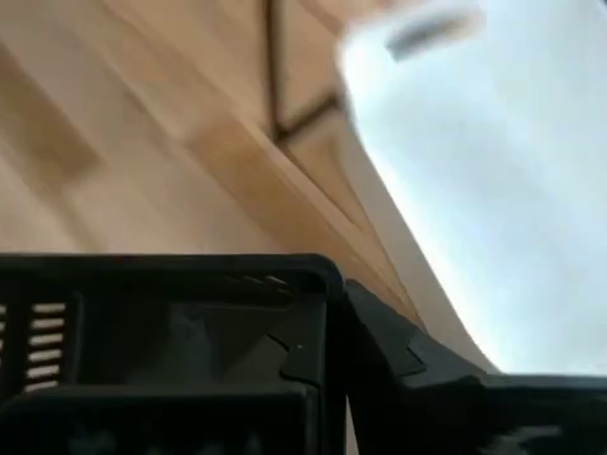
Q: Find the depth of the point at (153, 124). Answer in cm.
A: It's 26.2 cm away.
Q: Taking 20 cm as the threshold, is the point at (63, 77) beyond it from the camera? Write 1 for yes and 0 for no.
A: 1
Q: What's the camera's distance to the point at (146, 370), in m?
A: It's 0.134 m away.
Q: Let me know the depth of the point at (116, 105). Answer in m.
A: It's roughly 0.264 m from the lens.
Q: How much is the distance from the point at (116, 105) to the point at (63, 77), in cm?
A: Close to 4.4 cm.
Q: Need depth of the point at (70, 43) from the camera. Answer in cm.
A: It's roughly 27.8 cm from the lens.
